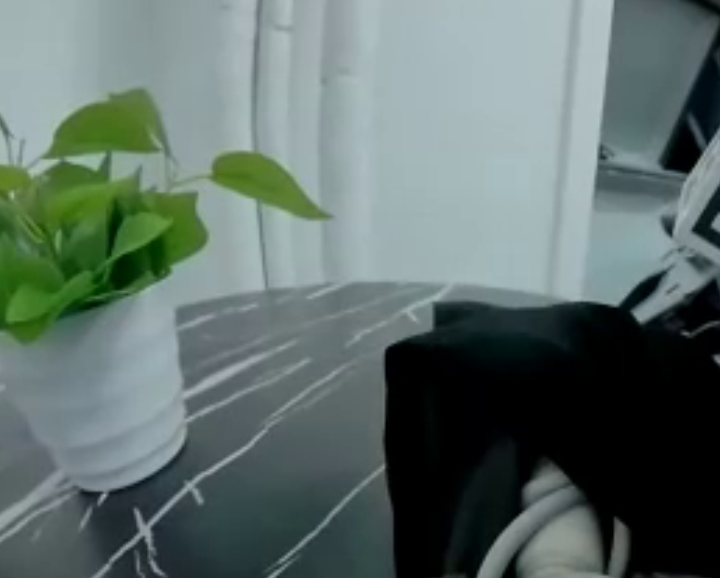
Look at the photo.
Which is nearer in depth, the spot at (330, 23) or the spot at (489, 490)? spot at (489, 490)
Could you tell me how far apart the spot at (205, 73) and the spot at (235, 143) really are? (Unit: m) Number only. 0.121
What's the front-to-back distance from the spot at (235, 143) to the spot at (450, 174), relative to the camera? (Unit: m) Number only. 0.236
What's the z-distance of the spot at (330, 487) from the camera? (Unit: m) Number only. 0.209
What's the camera's distance to the spot at (205, 73)? (Unit: m) Number only. 0.685
How far back from the lens is the spot at (699, 101)? (Unit: m) Number only. 1.422
